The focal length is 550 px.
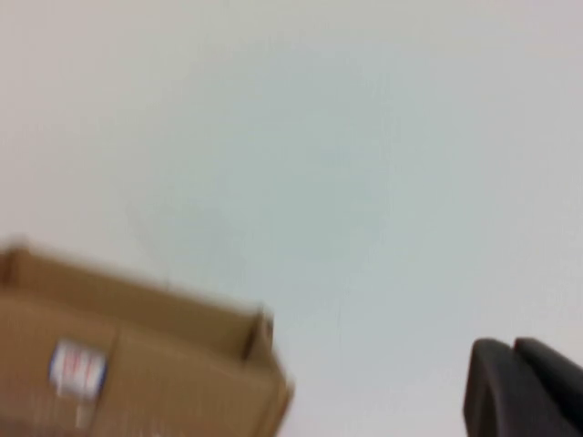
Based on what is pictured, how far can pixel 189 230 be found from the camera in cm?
60.3

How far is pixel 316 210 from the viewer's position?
0.596 meters

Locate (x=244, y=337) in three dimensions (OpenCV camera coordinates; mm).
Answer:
(-45, 106, 551)

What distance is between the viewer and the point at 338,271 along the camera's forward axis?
60.0 centimetres

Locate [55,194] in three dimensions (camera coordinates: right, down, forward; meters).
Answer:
(-0.255, -0.039, 0.606)

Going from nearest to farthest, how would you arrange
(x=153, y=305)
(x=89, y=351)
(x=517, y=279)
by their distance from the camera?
(x=89, y=351)
(x=153, y=305)
(x=517, y=279)

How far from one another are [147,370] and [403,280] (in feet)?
1.021

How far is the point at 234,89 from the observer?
1.929 ft

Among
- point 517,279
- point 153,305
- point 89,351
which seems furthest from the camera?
point 517,279

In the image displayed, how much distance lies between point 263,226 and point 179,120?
14.4 cm

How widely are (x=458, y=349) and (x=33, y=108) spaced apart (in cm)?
52.6

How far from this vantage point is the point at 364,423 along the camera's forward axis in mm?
610

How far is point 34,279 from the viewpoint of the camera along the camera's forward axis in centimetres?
56.1

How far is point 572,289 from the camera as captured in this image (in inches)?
23.44

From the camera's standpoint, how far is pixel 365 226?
0.595 meters

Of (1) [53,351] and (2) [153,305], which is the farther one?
(2) [153,305]

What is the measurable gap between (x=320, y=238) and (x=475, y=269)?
16.9 centimetres

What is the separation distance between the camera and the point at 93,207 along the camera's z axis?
605mm

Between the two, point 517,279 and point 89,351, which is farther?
point 517,279

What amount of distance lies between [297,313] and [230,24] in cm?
31.6

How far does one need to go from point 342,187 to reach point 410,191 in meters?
0.072

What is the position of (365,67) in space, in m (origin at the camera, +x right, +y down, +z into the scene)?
(0.079, -0.171, 0.581)
